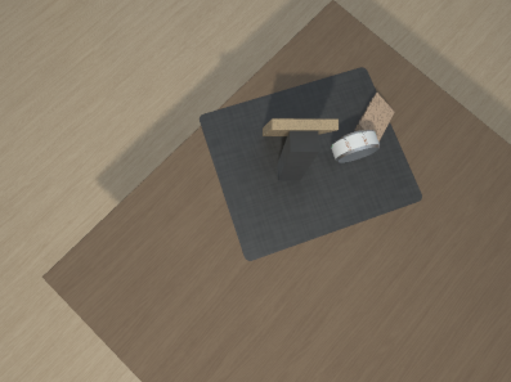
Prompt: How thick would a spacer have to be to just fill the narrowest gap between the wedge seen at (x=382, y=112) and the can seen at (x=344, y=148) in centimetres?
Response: 1.2

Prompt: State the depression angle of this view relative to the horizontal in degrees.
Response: 78

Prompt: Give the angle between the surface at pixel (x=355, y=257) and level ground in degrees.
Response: 0

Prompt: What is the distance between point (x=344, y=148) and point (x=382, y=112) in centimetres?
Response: 14.6

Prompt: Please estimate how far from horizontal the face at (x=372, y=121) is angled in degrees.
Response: 33

